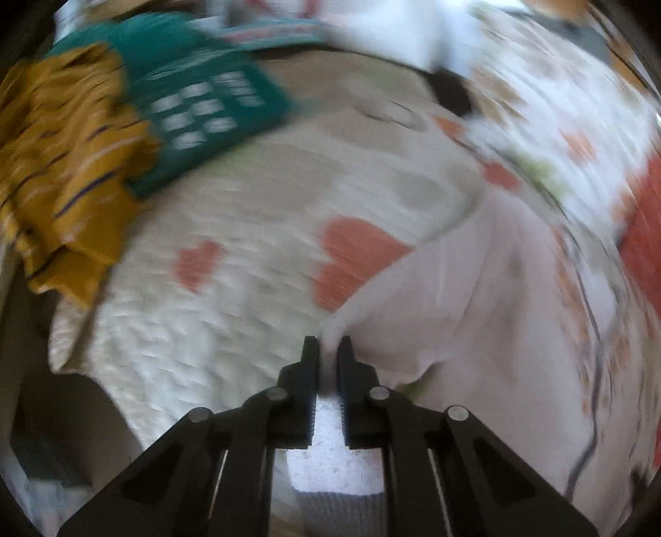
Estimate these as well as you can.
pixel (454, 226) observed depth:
232 mm
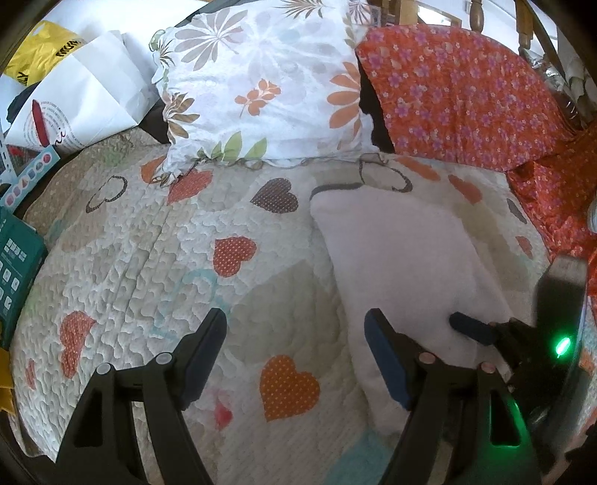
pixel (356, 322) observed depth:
191 mm
